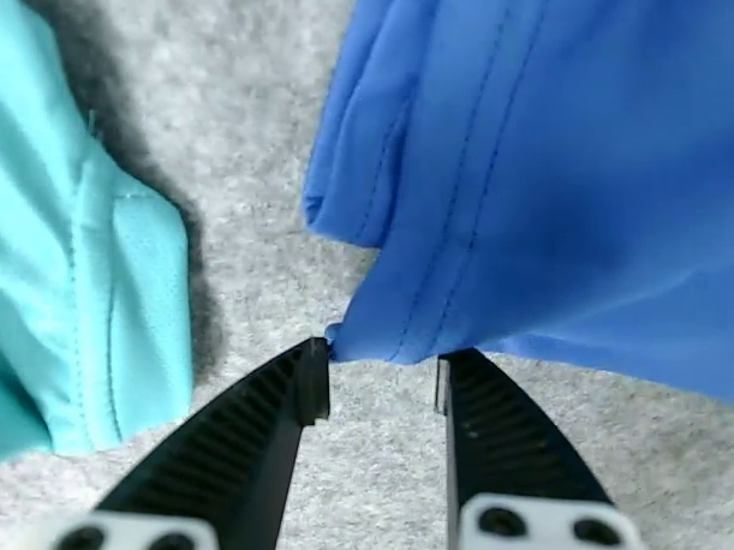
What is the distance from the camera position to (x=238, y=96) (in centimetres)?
11.4

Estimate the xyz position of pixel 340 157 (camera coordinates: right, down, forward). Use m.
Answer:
(-0.006, -0.025, 0.117)

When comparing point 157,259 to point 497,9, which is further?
point 157,259

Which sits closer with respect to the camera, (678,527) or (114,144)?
(114,144)

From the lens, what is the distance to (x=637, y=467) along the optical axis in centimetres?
19.7

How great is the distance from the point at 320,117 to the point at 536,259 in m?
0.06

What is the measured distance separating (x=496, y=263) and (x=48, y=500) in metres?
0.18

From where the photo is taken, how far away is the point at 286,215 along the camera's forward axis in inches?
5.16

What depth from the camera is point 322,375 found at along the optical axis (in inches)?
4.76

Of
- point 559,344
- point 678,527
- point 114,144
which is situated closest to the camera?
point 114,144

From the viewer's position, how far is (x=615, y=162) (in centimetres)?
11.9

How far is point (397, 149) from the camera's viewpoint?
11.8 centimetres

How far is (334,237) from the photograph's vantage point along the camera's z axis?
0.13 meters

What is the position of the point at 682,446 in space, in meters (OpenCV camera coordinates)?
(0.107, 0.058, 0.191)

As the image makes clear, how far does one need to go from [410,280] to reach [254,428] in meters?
0.05

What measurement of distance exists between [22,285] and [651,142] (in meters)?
0.14

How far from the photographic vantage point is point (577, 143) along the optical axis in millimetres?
117

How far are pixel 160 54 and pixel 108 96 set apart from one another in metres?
0.01

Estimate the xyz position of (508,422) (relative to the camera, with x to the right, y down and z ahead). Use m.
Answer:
(0.025, 0.026, 0.098)

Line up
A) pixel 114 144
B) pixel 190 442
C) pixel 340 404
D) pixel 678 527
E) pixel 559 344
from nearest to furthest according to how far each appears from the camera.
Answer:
pixel 190 442
pixel 114 144
pixel 559 344
pixel 340 404
pixel 678 527

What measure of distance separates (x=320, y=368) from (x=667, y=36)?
0.315 feet

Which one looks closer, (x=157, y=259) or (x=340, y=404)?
(x=157, y=259)

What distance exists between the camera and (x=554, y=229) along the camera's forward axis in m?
0.12
